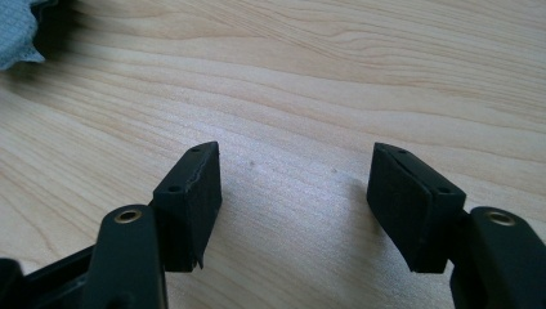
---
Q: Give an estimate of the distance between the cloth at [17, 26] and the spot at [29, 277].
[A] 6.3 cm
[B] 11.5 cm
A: B
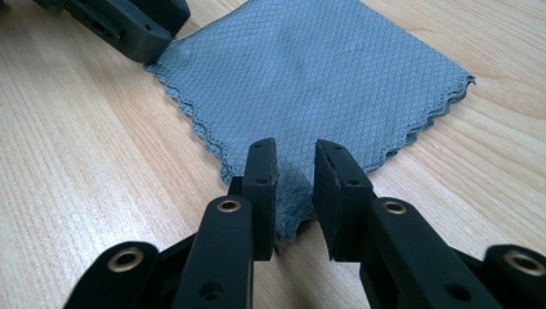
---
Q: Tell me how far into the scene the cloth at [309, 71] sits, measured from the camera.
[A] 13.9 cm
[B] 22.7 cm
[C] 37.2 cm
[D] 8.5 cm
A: A
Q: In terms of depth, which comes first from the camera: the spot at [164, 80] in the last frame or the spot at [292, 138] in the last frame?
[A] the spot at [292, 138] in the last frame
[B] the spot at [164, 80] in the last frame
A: A
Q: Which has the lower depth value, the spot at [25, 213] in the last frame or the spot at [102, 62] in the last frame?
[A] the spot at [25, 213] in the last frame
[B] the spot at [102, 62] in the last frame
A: A
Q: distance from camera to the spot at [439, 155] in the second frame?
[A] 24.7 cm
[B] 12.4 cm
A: B
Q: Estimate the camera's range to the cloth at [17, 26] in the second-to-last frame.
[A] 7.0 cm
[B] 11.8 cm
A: B
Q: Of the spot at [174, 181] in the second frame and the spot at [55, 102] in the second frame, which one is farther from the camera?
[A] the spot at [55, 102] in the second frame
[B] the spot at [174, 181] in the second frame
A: A
